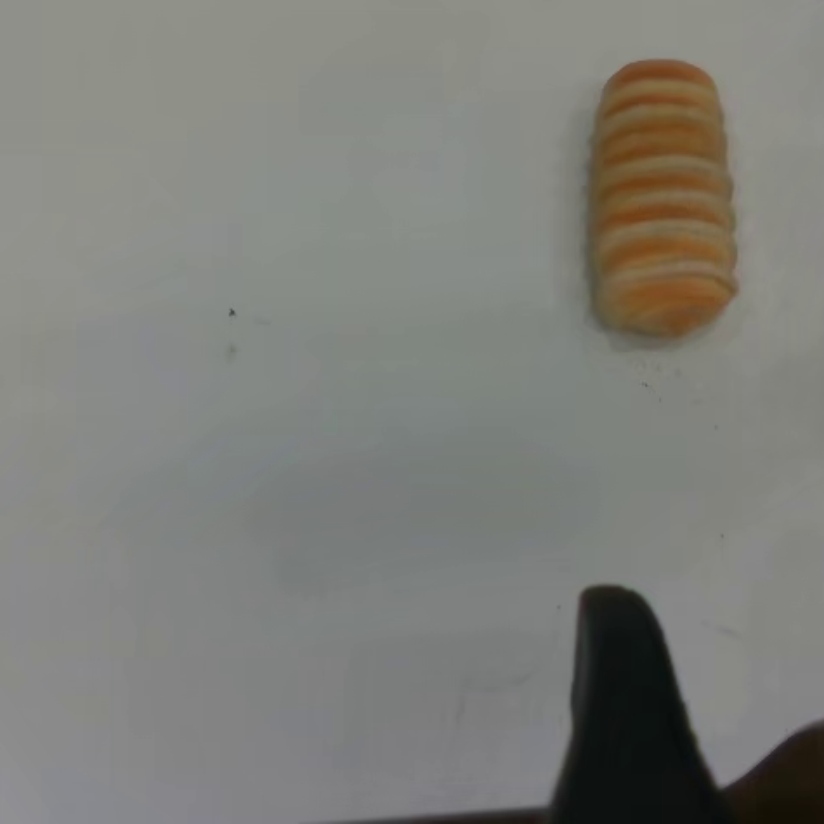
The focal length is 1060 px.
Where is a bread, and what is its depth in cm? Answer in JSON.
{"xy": [661, 186], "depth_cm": 46.0}
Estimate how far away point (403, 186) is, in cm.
52.2
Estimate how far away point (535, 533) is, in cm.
42.8
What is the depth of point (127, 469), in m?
0.447
